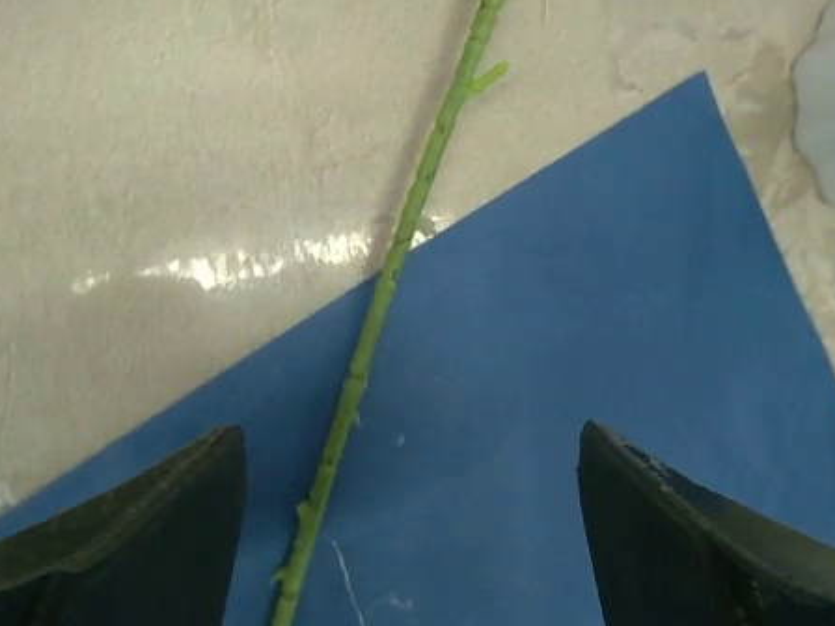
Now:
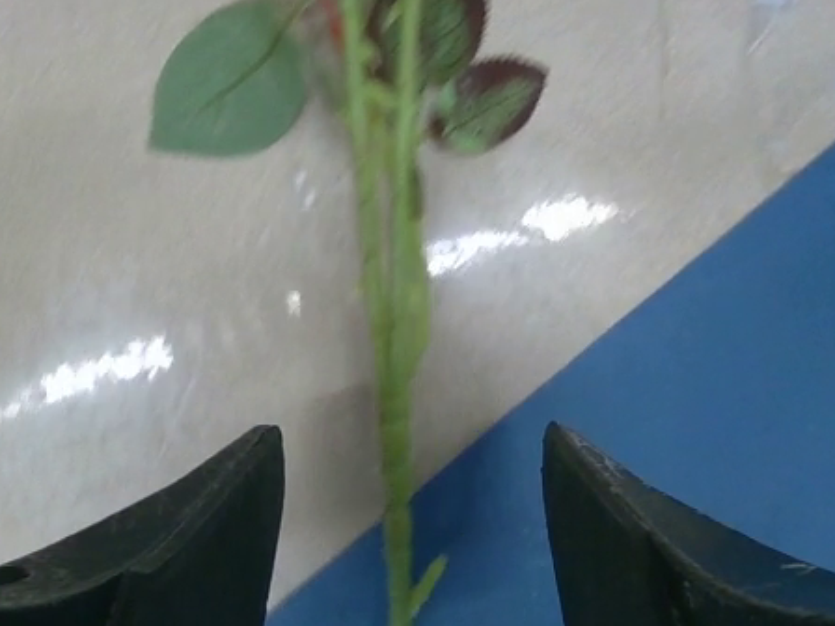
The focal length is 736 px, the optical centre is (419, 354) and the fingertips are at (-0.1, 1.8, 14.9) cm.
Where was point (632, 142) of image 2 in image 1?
[520, 34]
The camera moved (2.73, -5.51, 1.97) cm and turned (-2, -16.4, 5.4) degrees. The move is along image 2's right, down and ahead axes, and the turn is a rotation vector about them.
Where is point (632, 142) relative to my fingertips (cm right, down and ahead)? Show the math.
Same point in image 1: (520, 34)
Lens distortion: small
Corrected for the turn = (520, 34) rotated by (2, 16.4, -5.4) degrees = (717, -44)
Parallax in y = -44 - 142 = -186 px
Pixels from centre = -44 - 354 = -398 px
Depth = (focal length × move down - pixels from centre × move ahead) / parallax = (736 × (-5.51) - (-398) × 1.97) / (-186) = (-4055.36 - (-784.06)) / (-186) = -3271.3 / (-186) = 17.6 cm
Right of the camera = (x - centre x) × depth / focal length = (632 - 419) × 17.6 / 736 = 5.1 cm
Down from the camera = (y - centre y) × depth / focal length = (142 - 354) × 17.6 / 736 = -5.1 cm
From the fingertips = (right, down, depth) - fingertips = (5.1, -5.1, 17.6) - (-0.1, 1.8, 14.9) = (5.2, -6.9, 2.7) cm
If I closed now, would that point be between the fingertips? no
